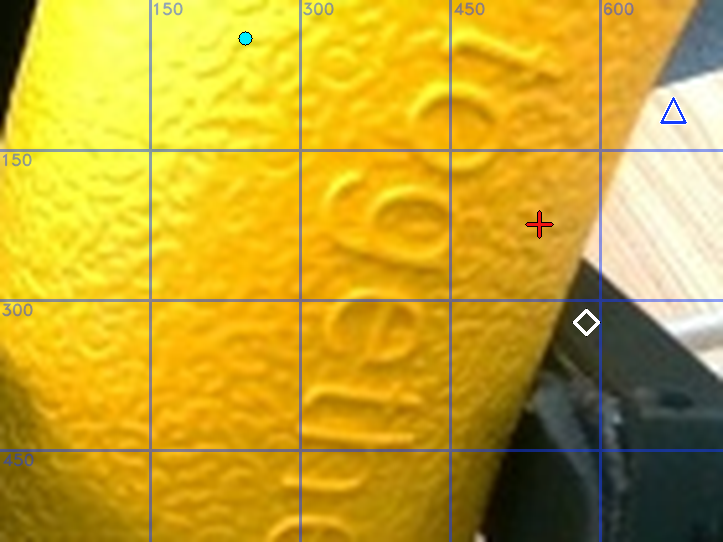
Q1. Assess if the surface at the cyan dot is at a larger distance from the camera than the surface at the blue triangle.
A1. No.

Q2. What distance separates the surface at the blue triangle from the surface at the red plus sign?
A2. ~463 millimeters

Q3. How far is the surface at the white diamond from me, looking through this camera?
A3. The camera is 90 millimeters from the surface at the white diamond.

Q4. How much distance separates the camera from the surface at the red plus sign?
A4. Maybe 75 millimeters.

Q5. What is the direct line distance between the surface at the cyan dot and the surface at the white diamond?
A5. 38 millimeters or so.

